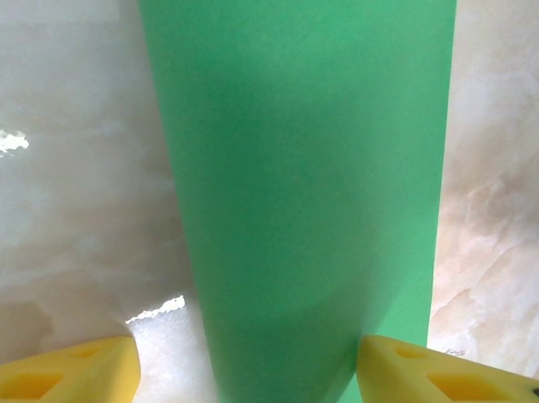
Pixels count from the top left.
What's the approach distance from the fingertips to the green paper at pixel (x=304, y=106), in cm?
Roughly 1.0 centimetres ahead of the tips.
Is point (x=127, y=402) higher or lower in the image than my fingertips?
Point (x=127, y=402) is lower in the image.
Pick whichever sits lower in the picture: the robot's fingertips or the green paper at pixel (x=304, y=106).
The robot's fingertips are lower in the picture.
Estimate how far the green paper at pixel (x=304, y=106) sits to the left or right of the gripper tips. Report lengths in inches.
0.5 inches right or so.
